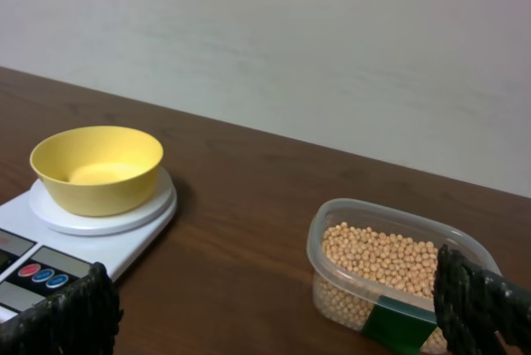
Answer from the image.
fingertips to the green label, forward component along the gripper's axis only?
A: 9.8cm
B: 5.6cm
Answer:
A
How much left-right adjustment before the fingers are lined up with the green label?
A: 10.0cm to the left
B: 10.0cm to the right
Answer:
B
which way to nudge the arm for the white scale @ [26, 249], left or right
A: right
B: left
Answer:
B
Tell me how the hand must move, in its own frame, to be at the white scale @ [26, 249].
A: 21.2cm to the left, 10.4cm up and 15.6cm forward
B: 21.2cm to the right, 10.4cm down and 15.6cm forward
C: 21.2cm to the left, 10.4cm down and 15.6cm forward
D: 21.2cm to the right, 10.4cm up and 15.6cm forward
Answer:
C
